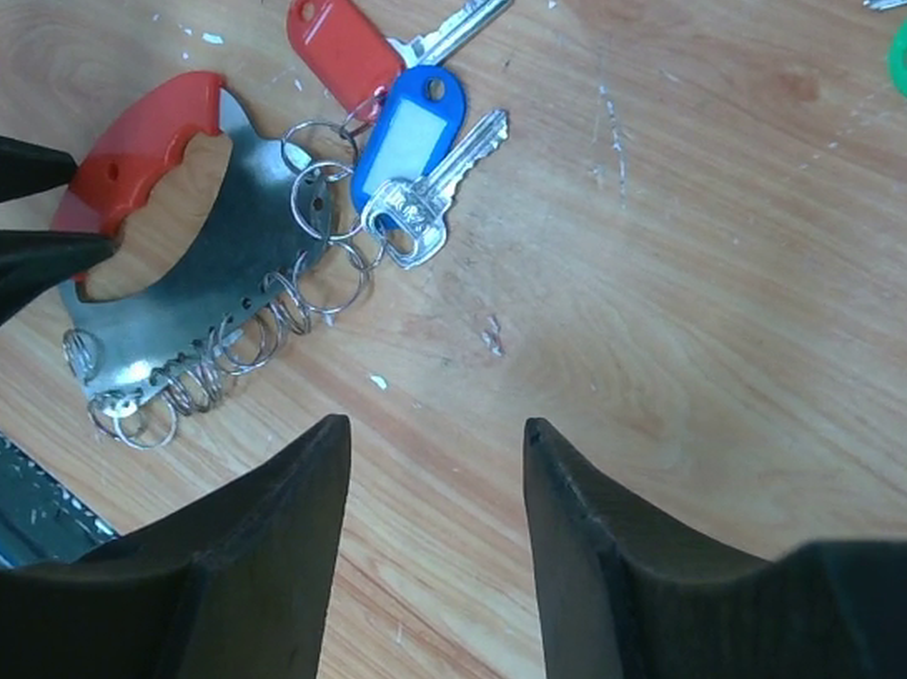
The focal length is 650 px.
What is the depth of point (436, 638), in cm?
22.3
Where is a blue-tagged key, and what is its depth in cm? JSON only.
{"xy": [413, 135], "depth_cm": 18.5}
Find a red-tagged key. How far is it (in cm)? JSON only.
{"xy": [337, 40], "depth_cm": 19.1}
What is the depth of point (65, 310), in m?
0.272
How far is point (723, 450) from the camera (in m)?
0.171
